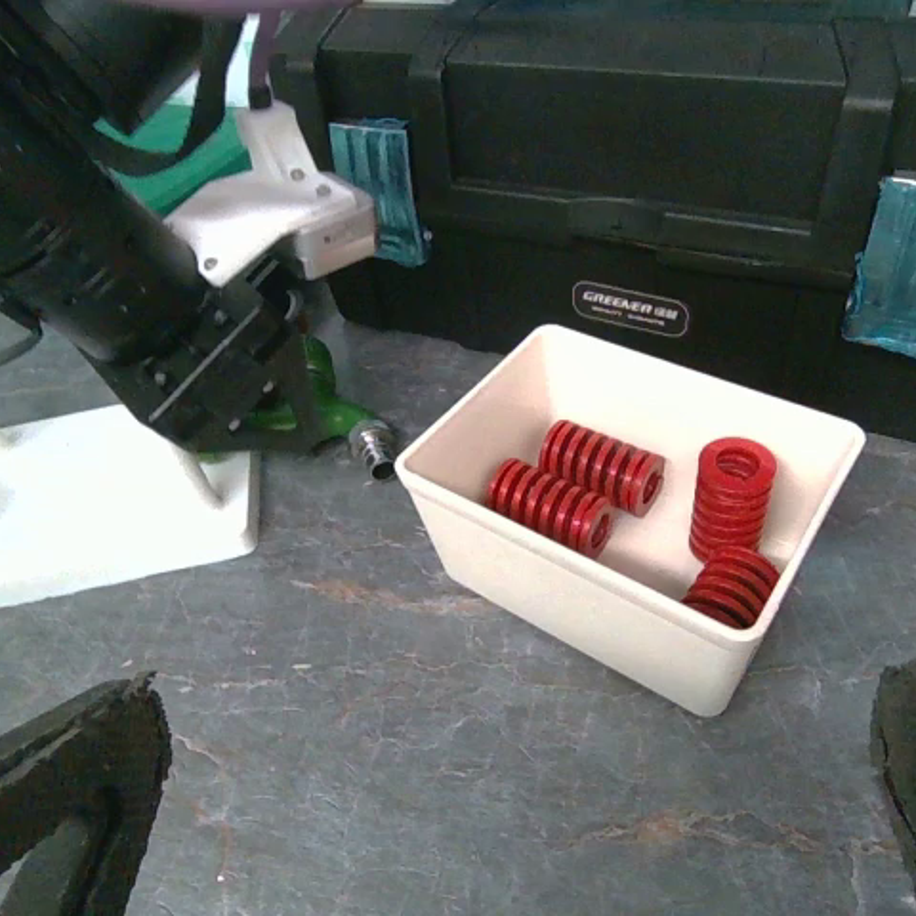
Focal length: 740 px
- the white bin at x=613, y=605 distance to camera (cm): 24.7
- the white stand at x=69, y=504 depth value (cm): 36.5
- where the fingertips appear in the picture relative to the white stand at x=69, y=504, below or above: below
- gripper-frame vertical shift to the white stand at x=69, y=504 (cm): 11.4 down
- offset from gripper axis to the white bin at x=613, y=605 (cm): 3.7 right, 8.4 down
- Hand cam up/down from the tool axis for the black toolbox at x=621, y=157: up
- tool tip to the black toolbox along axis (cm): 26.9
